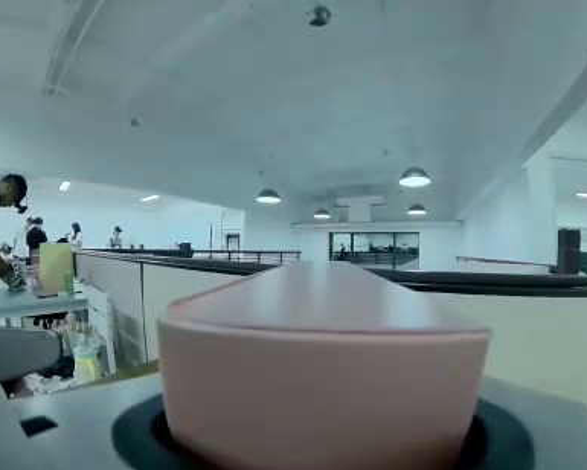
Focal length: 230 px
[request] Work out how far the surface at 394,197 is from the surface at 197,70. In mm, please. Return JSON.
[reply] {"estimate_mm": 5595}
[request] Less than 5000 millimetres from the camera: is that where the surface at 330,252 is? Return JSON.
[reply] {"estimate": false}
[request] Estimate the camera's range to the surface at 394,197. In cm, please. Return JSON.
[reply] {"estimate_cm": 623.9}
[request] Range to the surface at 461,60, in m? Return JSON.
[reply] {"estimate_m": 2.079}
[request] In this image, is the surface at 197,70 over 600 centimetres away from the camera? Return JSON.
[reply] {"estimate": false}
